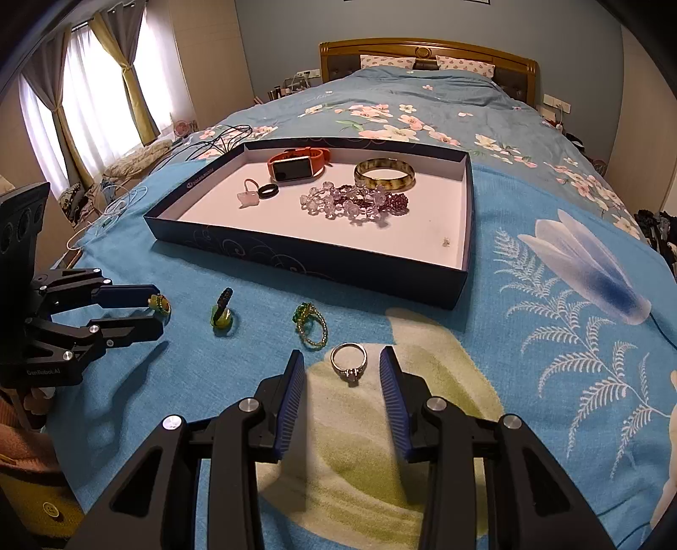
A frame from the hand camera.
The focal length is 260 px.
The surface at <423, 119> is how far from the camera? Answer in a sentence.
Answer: Seen from the camera, the surface at <423, 119> lies at a depth of 0.65 m.
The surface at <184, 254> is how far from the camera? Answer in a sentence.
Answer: Seen from the camera, the surface at <184, 254> lies at a depth of 0.20 m.
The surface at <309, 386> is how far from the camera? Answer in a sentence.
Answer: Seen from the camera, the surface at <309, 386> lies at a depth of 0.12 m.
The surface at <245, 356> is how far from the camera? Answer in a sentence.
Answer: Seen from the camera, the surface at <245, 356> lies at a depth of 0.14 m.
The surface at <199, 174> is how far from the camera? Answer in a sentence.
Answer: Seen from the camera, the surface at <199, 174> lies at a depth of 0.26 m.
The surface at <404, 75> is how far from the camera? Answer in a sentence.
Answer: Seen from the camera, the surface at <404, 75> lies at a depth of 1.27 m.
